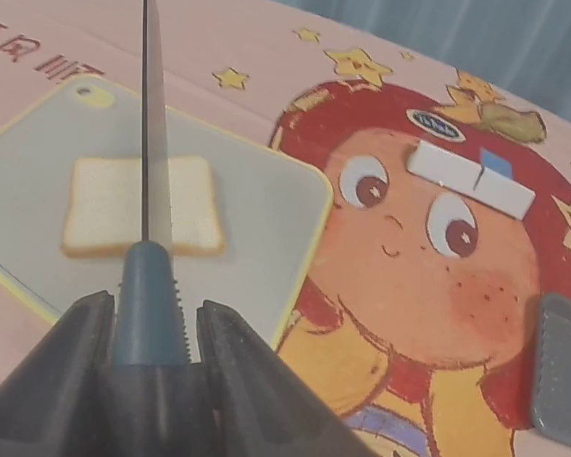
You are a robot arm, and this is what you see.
The distance of the bread @ (x=101, y=210) from the spot at pixel (x=351, y=262) is about 0.171 m.
The distance of the spot at pixel (x=329, y=342) from the spot at pixel (x=203, y=36) is about 0.348 m.
The distance of the spot at pixel (x=424, y=257) from the spot at pixel (x=87, y=4) is about 0.478 m.
